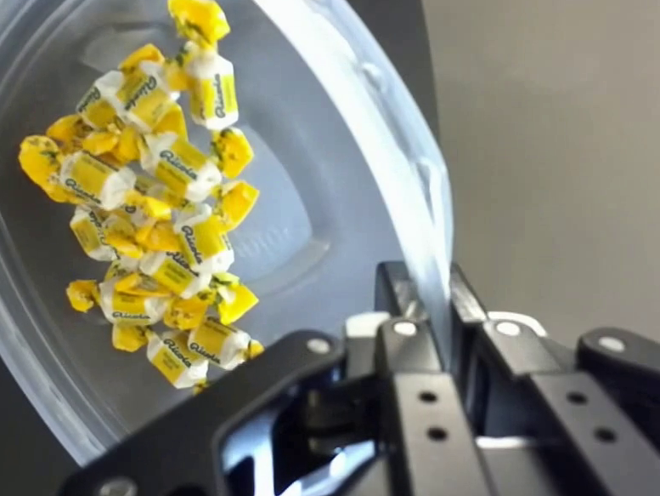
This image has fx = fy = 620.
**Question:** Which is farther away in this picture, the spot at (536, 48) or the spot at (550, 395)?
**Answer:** Probably the spot at (536, 48).

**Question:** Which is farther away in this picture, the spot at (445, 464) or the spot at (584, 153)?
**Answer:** Probably the spot at (584, 153).

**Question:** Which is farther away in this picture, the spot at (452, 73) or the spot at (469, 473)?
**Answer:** Probably the spot at (452, 73).

